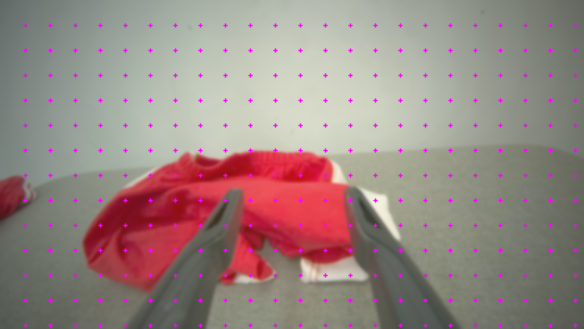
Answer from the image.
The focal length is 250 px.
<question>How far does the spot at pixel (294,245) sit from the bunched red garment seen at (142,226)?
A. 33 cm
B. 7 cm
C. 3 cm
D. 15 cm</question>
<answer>D</answer>
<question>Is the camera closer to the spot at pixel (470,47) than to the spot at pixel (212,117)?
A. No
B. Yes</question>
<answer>B</answer>
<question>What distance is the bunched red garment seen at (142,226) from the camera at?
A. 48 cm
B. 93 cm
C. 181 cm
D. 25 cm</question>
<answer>D</answer>
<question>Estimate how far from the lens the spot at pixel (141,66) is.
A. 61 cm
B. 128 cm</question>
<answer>A</answer>
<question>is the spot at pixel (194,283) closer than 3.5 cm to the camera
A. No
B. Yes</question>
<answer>A</answer>
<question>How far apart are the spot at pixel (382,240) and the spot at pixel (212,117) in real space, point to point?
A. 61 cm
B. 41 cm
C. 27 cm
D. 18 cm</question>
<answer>A</answer>
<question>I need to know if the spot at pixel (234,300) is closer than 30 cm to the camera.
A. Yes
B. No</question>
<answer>A</answer>
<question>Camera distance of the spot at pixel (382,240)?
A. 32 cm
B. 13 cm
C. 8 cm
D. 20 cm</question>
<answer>C</answer>
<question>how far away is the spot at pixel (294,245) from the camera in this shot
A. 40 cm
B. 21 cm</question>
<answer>B</answer>
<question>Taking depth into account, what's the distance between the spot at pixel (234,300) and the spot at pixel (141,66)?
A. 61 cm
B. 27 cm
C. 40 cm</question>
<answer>A</answer>
